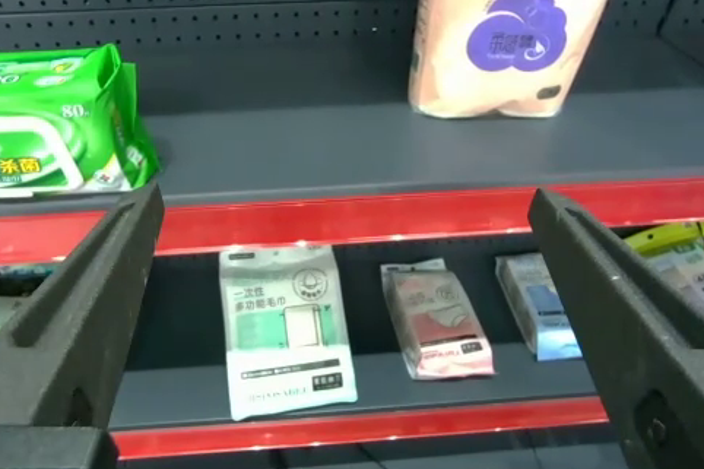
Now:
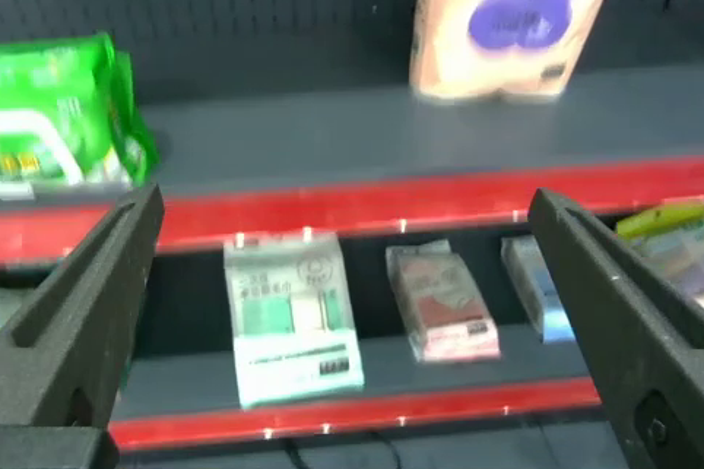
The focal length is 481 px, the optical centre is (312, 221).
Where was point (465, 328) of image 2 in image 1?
[459, 346]
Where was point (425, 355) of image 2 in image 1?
[419, 373]
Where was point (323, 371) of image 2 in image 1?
[316, 386]
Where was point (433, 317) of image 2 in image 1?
[427, 334]
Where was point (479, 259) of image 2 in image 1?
[474, 278]
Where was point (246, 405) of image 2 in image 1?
[237, 418]
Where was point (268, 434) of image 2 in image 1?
[258, 448]
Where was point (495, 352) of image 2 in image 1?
[489, 371]
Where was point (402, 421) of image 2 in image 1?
[394, 439]
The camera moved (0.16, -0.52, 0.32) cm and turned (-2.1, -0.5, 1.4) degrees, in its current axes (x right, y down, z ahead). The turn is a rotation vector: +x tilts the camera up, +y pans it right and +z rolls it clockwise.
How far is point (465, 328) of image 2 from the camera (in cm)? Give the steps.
Match in image 1: (459, 346)
Lens distortion: small
Without the rotation = (459, 346) rotated by (2.1, 0.5, -1.4) degrees = (465, 324)
Parallax in y = 324 − 328 = -4 px, too small to triangulate
Depth ≈ 70.0 cm
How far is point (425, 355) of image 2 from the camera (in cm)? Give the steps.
Match in image 1: (419, 373)
Lens distortion: small
Without the rotation = (419, 373) rotated by (2.1, 0.5, -1.4) degrees = (426, 351)
Parallax in y = 351 − 355 = -4 px, too small to triangulate
Depth ≈ 69.5 cm
